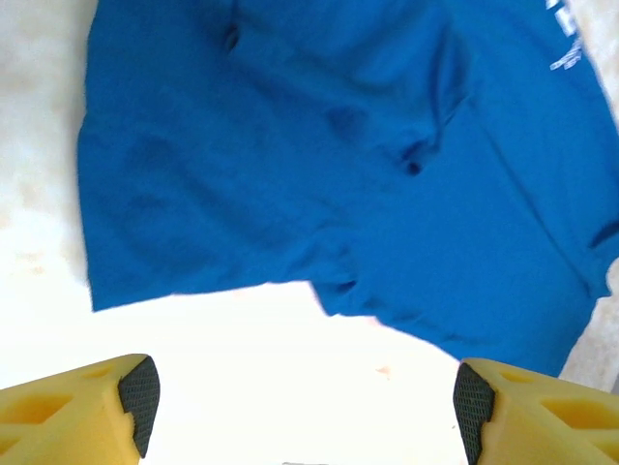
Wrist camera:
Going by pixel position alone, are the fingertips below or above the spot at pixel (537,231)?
below
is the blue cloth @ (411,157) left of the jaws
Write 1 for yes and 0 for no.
0
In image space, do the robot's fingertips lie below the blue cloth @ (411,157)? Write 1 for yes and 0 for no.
1
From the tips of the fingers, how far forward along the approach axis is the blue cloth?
19.4 cm
